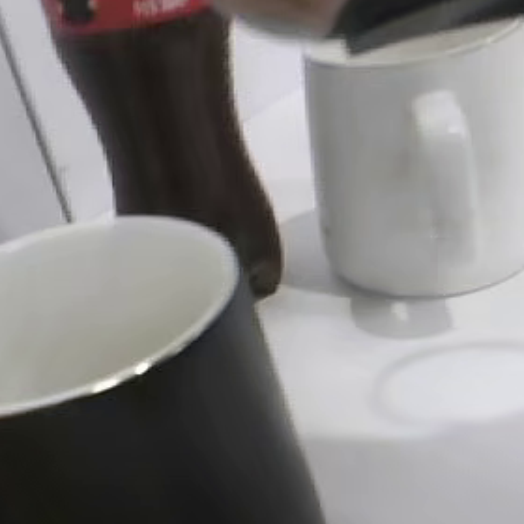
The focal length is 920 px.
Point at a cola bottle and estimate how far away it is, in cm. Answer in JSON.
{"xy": [163, 100], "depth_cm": 30.9}
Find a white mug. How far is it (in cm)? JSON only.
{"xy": [433, 156], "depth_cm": 29.3}
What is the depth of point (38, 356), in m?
0.229
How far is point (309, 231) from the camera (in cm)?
40.6
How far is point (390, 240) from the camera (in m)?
0.331
